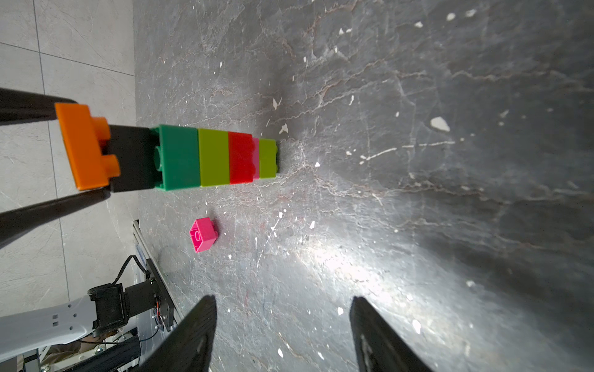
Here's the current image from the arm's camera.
Nudging the loose pink brick at 203,233 sideways with fingers on its left side in the camera's view: away from the gripper or toward the gripper? toward the gripper
From the camera's perspective, should a hand pushing the loose pink brick at 203,233 sideways toward the gripper start on its right or left side? left
